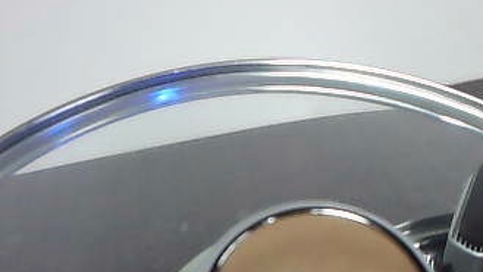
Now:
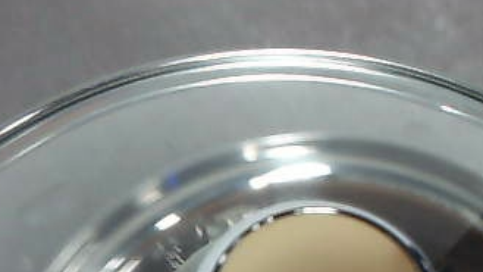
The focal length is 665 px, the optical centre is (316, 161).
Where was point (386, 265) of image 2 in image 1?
moved
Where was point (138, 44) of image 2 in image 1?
[372, 174]
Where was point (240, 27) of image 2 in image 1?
[445, 170]
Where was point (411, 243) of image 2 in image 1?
moved
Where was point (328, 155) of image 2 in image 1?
out of view
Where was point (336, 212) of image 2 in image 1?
moved
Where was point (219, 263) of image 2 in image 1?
moved
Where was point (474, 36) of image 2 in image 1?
out of view
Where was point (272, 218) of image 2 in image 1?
moved
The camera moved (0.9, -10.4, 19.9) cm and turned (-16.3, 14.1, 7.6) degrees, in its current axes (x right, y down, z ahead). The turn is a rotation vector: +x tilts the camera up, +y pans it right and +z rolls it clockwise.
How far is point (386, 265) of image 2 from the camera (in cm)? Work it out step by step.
Match in image 1: it moved, so can't triangulate
Estimated depth ≈ 11.0 cm
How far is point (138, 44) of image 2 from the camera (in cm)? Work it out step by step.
Match in image 1: (372, 174)
Lens distortion: small
Corrected for the turn = (372, 174) rotated by (16.3, -14.1, -7.6) degrees = (194, -17)
Disparity in y = -17 - 44 = -61 px
Pixels from centre = -17 - 161 = -178 px
Depth = (focal length · move down - pixels from centre · move ahead) / disparity = (665 · (-10.4) - (-178) · 19.9) / (-61) = (-6916 - (-3542.2)) / (-61) = -3373.8 / (-61) = 55.3 cm
